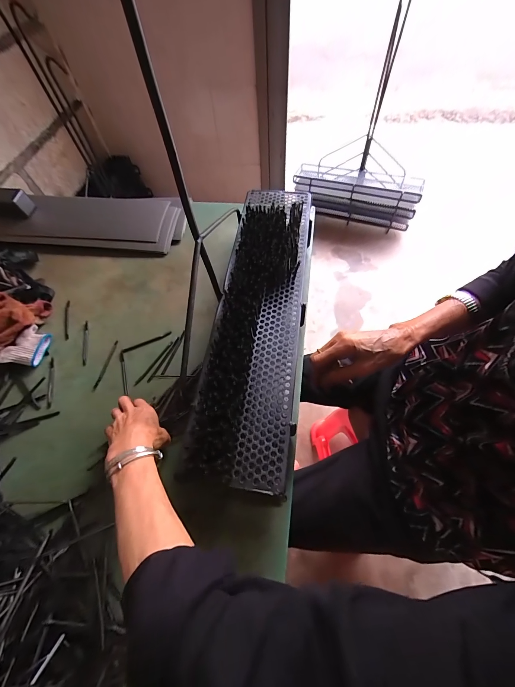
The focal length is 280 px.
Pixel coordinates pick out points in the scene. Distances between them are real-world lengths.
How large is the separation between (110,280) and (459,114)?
2.66 meters

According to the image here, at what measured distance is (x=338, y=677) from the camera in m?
0.12

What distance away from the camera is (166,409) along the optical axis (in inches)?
18.73

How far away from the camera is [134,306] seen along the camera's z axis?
0.61 m

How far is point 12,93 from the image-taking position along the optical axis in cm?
105.7

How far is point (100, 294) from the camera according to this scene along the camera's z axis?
25.67 inches

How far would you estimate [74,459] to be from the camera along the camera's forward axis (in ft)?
1.51

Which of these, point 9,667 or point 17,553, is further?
point 17,553

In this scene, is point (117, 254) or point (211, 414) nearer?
point (211, 414)

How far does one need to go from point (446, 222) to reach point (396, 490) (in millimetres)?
2561

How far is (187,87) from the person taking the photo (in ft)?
3.57

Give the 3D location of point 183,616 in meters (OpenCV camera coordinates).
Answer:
(-0.047, 0.175, 0.177)

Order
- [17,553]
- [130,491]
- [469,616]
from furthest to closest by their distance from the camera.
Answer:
1. [17,553]
2. [130,491]
3. [469,616]

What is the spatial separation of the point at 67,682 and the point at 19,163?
145.9 centimetres

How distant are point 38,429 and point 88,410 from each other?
0.296 feet

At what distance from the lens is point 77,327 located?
0.59 m

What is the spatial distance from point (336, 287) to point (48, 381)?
3.906 ft

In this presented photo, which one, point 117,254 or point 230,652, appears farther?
point 117,254

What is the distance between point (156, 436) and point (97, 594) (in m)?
0.21

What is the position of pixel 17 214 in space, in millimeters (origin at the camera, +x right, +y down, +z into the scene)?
(-626, -335, 722)

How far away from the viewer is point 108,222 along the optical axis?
80.0cm

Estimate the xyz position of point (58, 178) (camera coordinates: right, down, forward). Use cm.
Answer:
(-89.9, -74.6, 125.1)

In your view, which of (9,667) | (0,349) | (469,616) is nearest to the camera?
(469,616)
